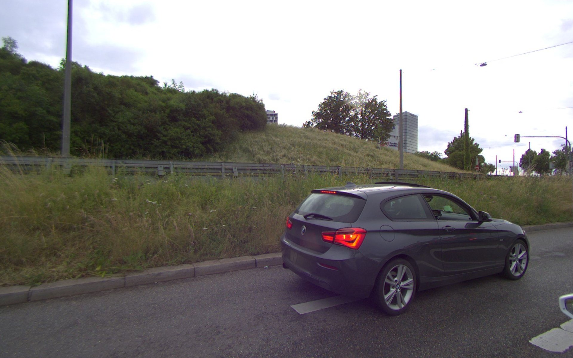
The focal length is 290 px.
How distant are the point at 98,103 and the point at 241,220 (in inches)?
752

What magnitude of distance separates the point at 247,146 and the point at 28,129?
597 inches

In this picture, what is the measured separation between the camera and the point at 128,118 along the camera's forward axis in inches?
802

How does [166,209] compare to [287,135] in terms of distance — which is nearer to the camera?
[166,209]

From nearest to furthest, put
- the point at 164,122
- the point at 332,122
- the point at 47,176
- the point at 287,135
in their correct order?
the point at 47,176 < the point at 164,122 < the point at 287,135 < the point at 332,122

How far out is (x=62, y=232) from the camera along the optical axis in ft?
15.4

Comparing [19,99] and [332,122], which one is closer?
[19,99]

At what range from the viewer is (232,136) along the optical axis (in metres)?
29.6

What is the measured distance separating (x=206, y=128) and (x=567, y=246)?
22.3 metres

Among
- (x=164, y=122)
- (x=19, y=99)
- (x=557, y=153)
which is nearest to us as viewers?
(x=19, y=99)

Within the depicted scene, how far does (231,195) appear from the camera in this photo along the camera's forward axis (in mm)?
6377

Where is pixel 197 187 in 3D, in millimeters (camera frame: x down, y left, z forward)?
(135, 2080, 6687)

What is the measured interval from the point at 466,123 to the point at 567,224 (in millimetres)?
42688

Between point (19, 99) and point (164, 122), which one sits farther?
point (164, 122)

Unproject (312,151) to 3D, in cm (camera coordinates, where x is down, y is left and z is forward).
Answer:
(-292, -244, 3009)

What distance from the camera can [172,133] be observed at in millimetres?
21201

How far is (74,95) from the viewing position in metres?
18.9

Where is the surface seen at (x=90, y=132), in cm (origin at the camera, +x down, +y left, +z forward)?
(-300, 1281, 1899)

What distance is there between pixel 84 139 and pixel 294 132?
69.5 ft

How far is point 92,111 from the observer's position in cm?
2004

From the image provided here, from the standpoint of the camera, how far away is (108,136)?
64.8 feet

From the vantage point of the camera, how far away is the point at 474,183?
10.7 meters

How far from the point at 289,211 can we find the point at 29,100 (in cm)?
2136
